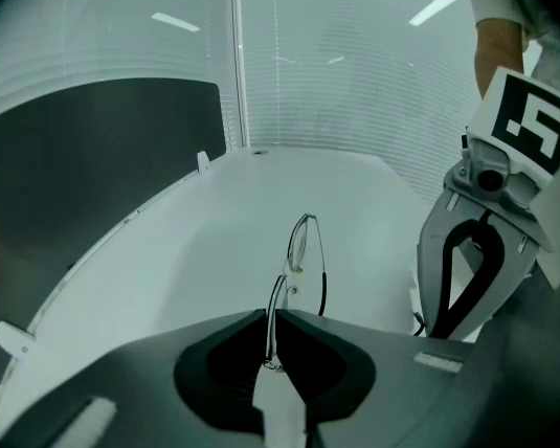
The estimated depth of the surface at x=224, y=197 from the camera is 30.2 centimeters.
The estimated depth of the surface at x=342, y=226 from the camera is 23.6 centimeters.
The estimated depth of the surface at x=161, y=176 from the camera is 30.1 centimeters.
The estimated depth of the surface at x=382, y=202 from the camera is 30.4 centimeters.
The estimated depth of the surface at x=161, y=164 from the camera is 29.5 centimeters.
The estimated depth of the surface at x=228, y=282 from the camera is 15.6 centimeters.
